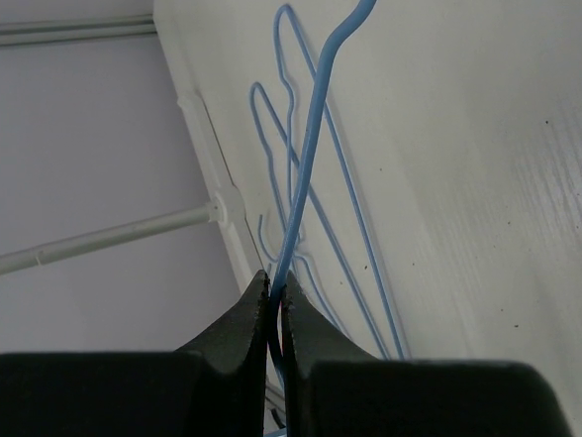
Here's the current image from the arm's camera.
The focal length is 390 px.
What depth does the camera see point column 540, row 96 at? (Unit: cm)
15.9 cm
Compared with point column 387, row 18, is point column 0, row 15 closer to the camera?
nope
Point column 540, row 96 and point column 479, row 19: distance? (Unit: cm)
4.5 cm
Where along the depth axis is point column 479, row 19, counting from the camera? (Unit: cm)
17.2 cm
